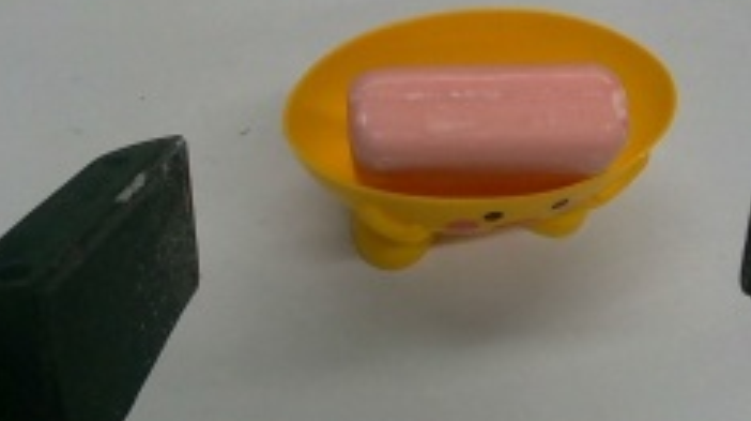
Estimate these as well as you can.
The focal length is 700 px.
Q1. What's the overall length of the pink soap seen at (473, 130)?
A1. 7cm

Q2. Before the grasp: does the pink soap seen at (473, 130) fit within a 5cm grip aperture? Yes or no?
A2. yes

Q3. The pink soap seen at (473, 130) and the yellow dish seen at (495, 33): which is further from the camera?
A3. the yellow dish

